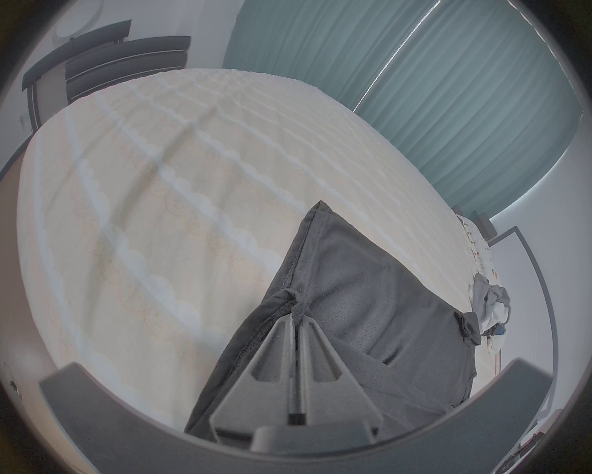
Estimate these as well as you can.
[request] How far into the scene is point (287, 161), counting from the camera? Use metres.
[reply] 0.224
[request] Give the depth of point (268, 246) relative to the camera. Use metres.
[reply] 0.146
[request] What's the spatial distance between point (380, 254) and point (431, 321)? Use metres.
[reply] 0.146
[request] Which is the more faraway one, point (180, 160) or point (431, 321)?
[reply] point (431, 321)
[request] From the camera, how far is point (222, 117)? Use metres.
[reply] 0.218
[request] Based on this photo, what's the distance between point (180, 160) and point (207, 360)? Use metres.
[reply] 0.194
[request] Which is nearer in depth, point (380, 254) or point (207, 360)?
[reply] point (207, 360)
